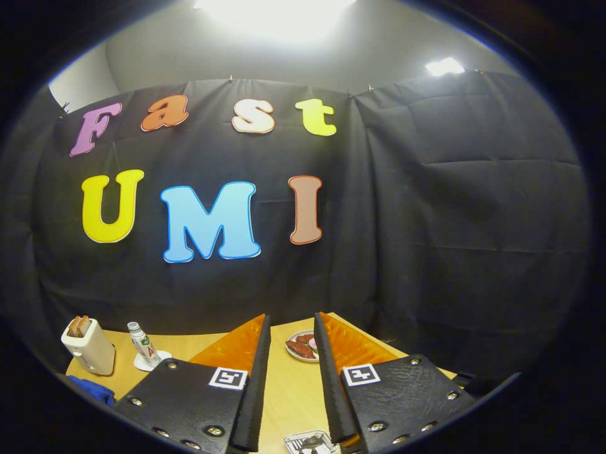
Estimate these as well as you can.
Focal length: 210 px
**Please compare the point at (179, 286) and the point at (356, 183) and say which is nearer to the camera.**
The point at (179, 286)

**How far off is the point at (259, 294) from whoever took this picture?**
79.1 cm

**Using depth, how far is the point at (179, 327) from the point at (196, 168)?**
73.5 cm

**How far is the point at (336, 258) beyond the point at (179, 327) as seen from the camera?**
32.6 cm

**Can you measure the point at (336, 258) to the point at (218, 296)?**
56.2 cm

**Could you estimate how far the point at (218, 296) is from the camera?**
71.5 cm

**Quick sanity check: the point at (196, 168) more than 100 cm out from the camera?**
No

